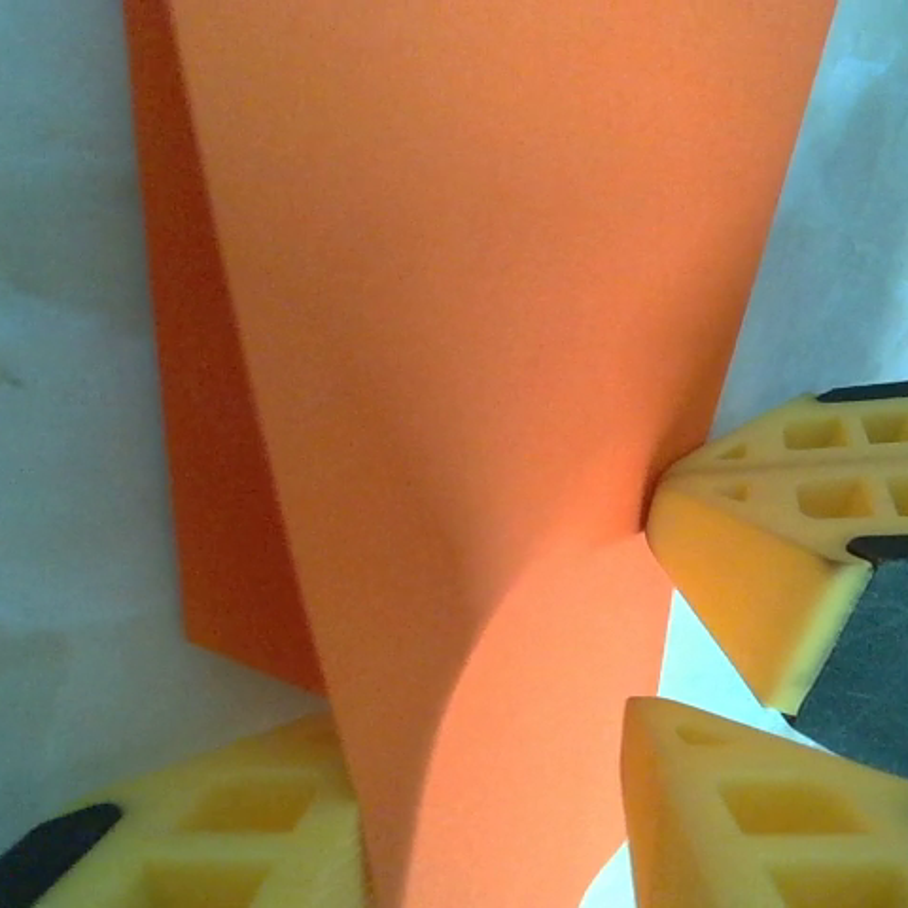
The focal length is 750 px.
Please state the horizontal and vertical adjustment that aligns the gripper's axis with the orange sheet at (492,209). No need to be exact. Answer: left: 0 cm, up: 6 cm
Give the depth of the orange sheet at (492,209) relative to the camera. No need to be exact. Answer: about 8 cm
